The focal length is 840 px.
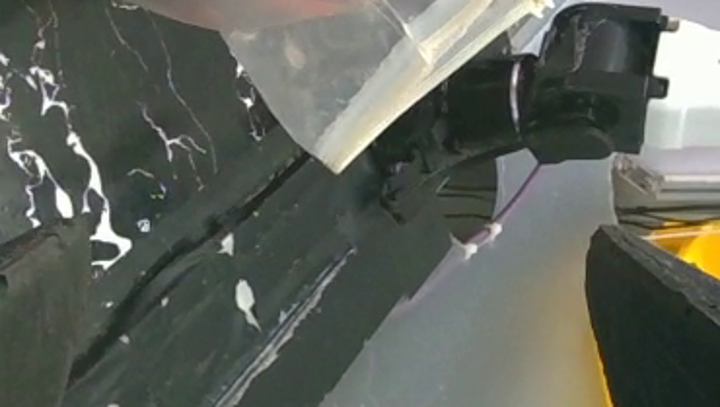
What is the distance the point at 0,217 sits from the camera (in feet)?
1.055

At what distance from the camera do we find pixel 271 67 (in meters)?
0.278

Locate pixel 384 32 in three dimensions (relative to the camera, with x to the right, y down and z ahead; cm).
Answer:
(0.7, -5.0, 24.1)

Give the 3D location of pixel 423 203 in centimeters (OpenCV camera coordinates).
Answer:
(4.1, -0.1, 55.8)

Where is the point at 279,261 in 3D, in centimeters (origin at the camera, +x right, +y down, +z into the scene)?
(-4.3, 3.0, 45.3)

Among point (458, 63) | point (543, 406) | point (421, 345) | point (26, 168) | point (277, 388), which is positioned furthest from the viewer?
point (543, 406)

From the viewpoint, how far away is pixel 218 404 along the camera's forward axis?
415mm

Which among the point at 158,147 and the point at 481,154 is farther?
the point at 481,154

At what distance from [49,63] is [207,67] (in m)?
0.088

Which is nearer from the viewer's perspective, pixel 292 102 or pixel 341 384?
pixel 292 102

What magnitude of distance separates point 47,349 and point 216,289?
0.289 metres

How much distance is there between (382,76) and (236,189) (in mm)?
190

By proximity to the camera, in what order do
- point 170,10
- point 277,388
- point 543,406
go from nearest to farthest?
point 170,10 < point 277,388 < point 543,406

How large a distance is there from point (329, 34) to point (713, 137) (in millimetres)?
309

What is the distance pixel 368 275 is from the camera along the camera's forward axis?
515 mm

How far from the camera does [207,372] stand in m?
0.413

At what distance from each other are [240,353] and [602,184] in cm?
50.6

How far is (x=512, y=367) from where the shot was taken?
66.9 centimetres

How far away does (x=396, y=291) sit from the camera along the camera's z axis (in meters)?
0.538

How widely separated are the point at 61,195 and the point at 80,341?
0.063 m

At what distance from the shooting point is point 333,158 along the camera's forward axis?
11.45 inches

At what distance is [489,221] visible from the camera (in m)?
0.627

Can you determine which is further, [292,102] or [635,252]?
[292,102]
